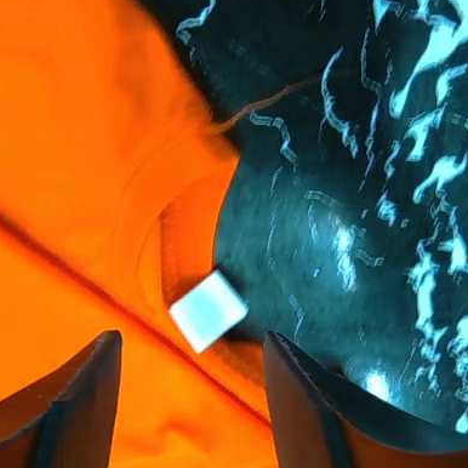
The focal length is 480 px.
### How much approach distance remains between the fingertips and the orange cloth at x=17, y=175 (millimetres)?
It's 103 millimetres.

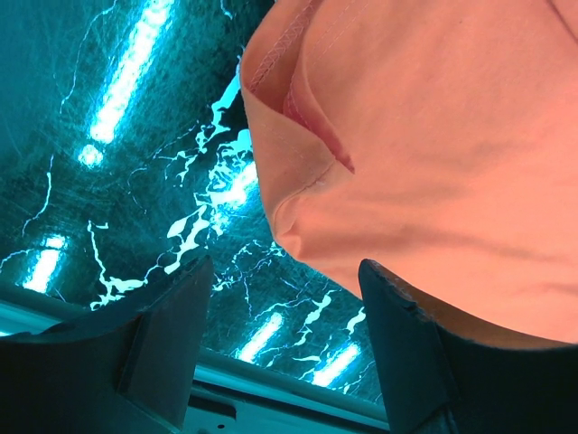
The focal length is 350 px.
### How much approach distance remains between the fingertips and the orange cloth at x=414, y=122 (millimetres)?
It's 79 millimetres.

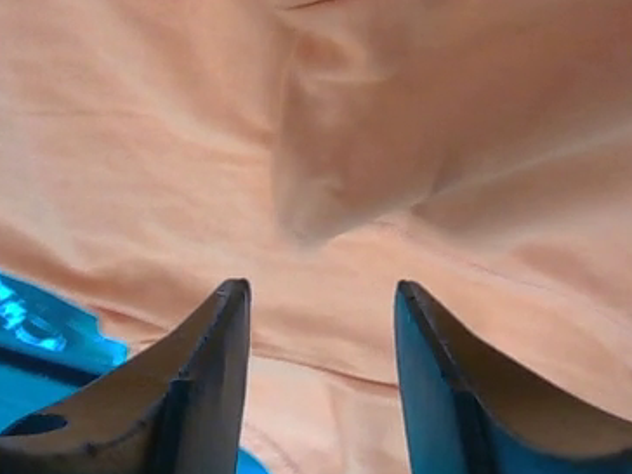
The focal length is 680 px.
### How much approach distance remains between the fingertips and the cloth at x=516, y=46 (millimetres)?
It's 33 millimetres.

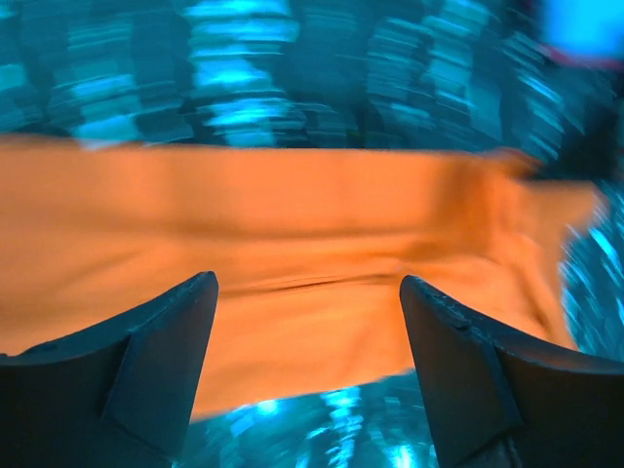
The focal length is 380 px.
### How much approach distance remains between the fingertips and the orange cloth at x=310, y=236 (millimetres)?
It's 125 millimetres.

